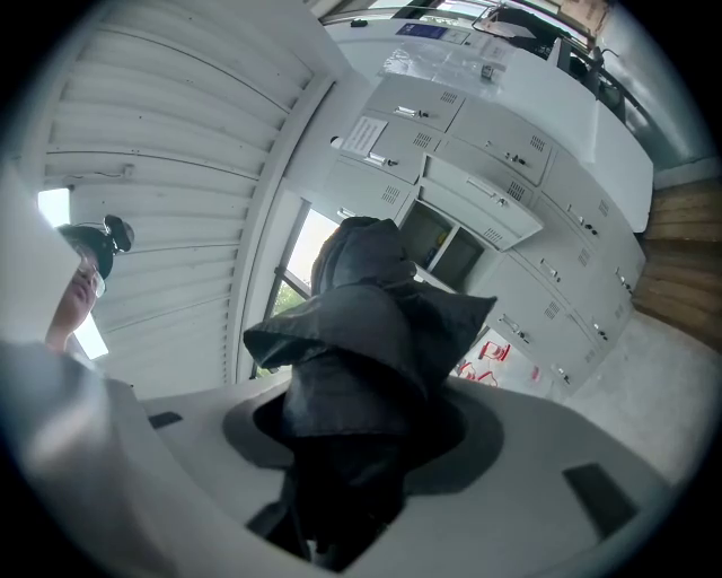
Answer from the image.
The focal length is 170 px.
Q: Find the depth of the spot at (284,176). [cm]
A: roughly 138.9 centimetres
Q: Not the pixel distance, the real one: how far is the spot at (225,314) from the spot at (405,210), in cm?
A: roughly 249.1 centimetres
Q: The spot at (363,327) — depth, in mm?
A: roughly 75 millimetres
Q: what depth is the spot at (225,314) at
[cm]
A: roughly 193.7 centimetres
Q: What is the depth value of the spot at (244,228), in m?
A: roughly 1.543 metres
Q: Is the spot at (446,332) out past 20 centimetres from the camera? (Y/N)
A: N
